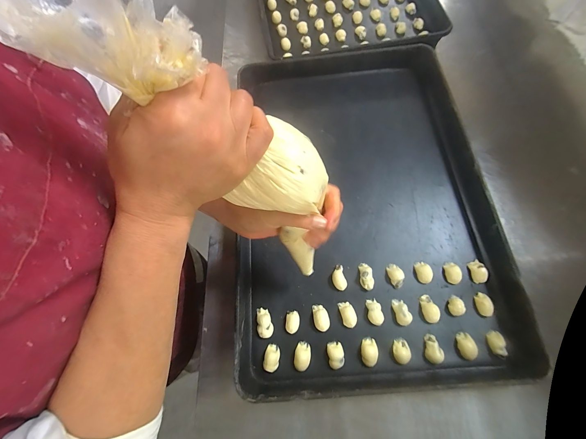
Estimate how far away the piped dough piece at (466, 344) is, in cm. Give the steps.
Edges: (459, 332), (473, 360)
Actual size: about 4.3 cm
Apparent size = sqrt((473 - 459)^2 + (360 - 332)^2) = 31 px
Focal length: about 270 px
Depth = focal length * actual size / apparent size = 270 * 4.3 / 31 = 37.5 cm
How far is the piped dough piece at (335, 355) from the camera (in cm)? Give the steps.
Edges: (332, 341), (337, 369)
Actual size: about 4.0 cm
Apparent size = sqrt((337 - 332)^2 + (369 - 341)^2) = 28 px
Depth = focal length * actual size / apparent size = 270 * 4.0 / 28 = 38.6 cm
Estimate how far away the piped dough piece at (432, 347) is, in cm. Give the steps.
Edges: (425, 334), (441, 363)
Actual size: about 4.5 cm
Apparent size = sqrt((441 - 425)^2 + (363 - 334)^2) = 33 px
Depth = focal length * actual size / apparent size = 270 * 4.5 / 33 = 36.8 cm
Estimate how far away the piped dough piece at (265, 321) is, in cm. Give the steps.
Edges: (263, 307), (264, 338)
Actual size: about 4.6 cm
Apparent size = sqrt((264 - 263)^2 + (338 - 307)^2) = 31 px
Depth = focal length * actual size / apparent size = 270 * 4.6 / 31 = 40.1 cm
